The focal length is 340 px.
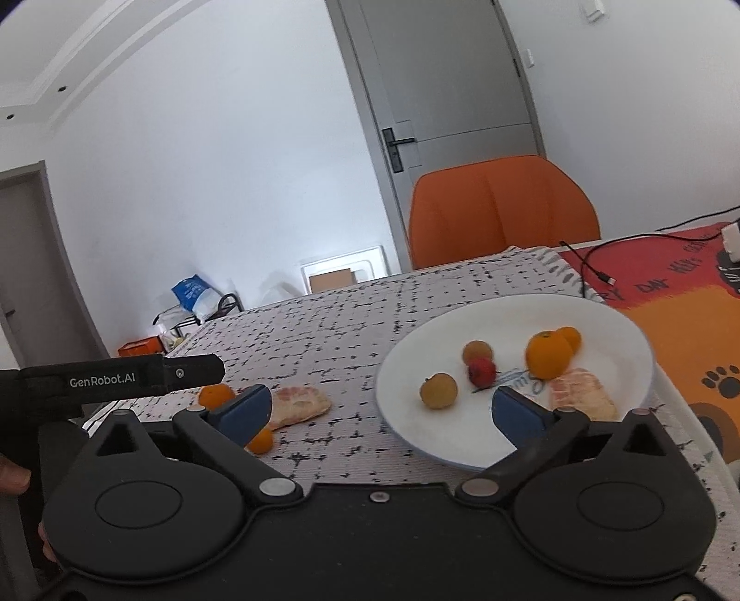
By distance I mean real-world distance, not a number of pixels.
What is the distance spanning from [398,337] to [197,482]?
0.335m

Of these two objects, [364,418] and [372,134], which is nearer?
[364,418]

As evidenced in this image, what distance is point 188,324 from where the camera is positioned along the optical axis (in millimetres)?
1940

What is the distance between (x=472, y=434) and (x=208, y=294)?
1.997m

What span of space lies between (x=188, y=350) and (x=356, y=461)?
44.9 centimetres

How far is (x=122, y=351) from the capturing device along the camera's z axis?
83.52 inches

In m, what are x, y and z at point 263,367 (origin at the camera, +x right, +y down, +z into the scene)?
(-0.140, 0.073, 0.393)

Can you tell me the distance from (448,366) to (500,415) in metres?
0.181

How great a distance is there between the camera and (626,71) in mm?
619

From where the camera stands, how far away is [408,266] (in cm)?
182.1

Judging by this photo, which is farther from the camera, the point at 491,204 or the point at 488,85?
the point at 488,85

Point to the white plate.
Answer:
(463, 456)

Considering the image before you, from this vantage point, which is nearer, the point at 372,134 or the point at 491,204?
the point at 491,204

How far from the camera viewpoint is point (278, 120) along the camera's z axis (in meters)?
1.584

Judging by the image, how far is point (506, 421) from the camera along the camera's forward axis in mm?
108

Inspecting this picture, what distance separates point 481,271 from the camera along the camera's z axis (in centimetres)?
50.4

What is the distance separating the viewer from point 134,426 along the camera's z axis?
2.67 inches

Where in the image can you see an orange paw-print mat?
(694, 342)

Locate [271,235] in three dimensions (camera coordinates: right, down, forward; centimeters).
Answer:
(-61.0, -39.5, 184.1)
